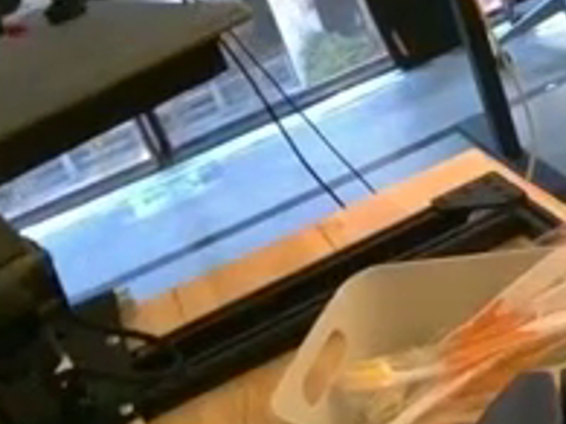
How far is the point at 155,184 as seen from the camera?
371.3 centimetres

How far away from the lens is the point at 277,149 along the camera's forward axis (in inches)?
141.14

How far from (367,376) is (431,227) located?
246mm

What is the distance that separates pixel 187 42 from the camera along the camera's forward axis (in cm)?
109.8

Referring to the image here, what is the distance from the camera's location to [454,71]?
3.592 metres

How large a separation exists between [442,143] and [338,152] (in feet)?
1.380

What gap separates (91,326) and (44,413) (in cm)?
10.3

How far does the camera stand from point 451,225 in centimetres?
74.2

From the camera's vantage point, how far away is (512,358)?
471 mm

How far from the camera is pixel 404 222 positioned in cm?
76.5

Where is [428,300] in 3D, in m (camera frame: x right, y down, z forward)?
(0.087, 0.052, 0.554)

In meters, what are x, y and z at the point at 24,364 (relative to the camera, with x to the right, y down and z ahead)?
(-0.164, 0.101, 0.664)

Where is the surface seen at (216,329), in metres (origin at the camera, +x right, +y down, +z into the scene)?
(-0.046, 0.089, 0.732)

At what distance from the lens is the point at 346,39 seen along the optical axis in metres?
3.762

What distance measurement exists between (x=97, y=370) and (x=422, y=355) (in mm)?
277

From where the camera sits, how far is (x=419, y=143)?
3.105 m
